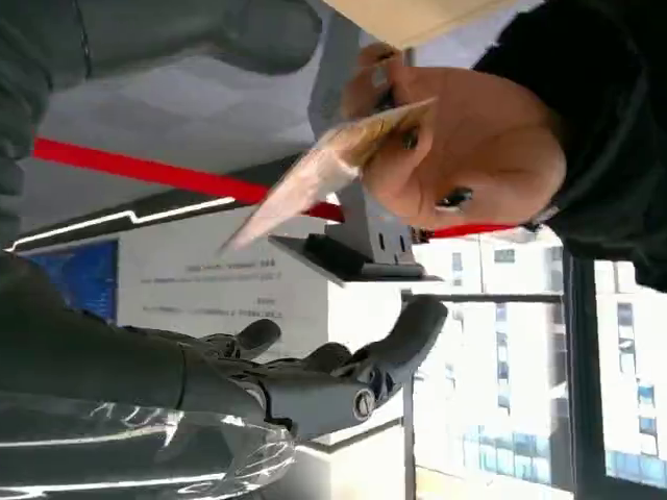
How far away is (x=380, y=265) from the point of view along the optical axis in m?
1.200

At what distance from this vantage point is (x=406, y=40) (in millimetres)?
559

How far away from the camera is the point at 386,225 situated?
1.280 metres

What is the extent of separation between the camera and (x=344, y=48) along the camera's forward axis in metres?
1.297

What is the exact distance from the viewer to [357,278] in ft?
3.690

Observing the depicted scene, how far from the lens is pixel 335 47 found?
1322mm

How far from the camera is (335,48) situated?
4.338ft

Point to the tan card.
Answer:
(321, 171)

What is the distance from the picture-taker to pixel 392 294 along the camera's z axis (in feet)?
12.647
